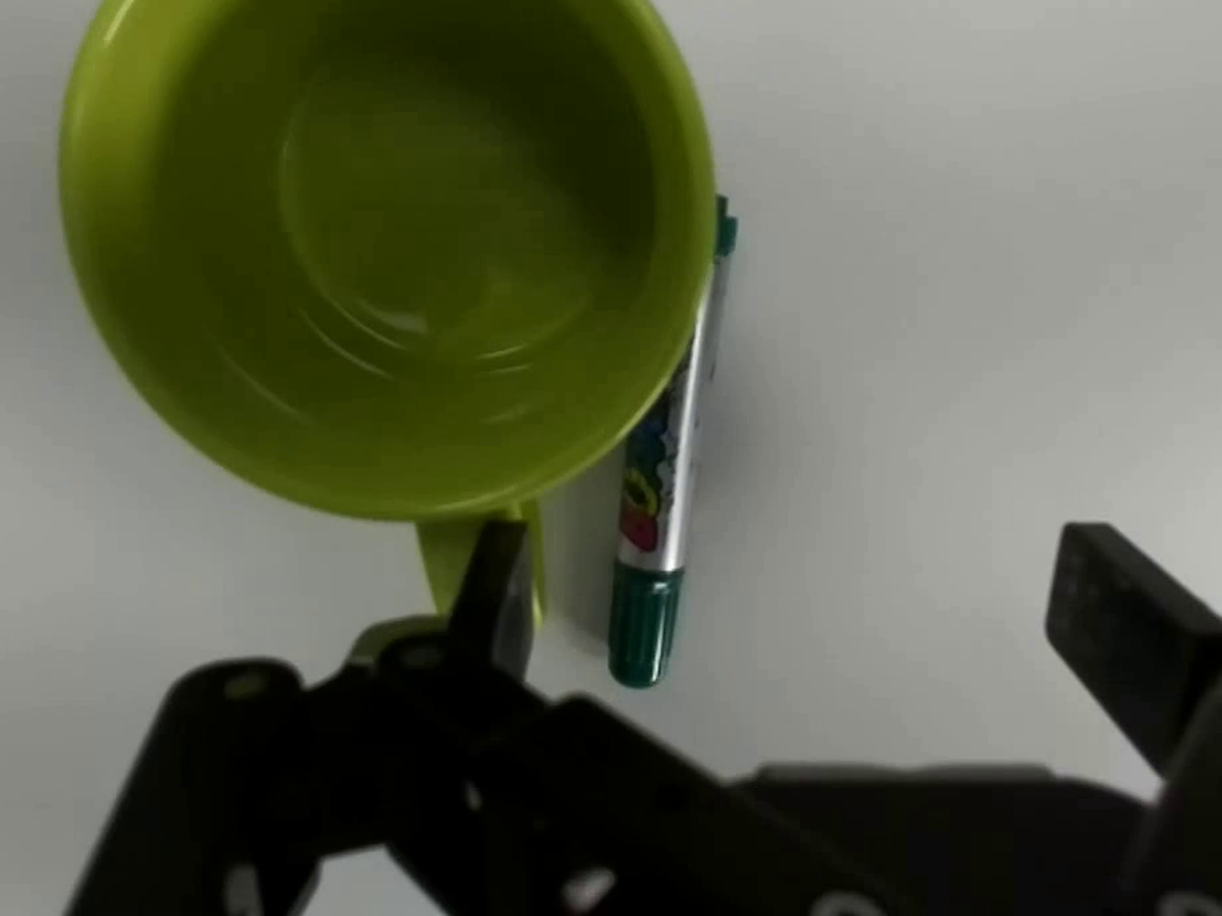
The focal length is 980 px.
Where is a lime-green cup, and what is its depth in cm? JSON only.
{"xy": [390, 172], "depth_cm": 20.7}
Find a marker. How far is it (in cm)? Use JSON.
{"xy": [657, 490], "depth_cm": 22.3}
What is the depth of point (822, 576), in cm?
25.1
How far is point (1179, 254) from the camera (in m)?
0.235
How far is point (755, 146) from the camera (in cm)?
22.2
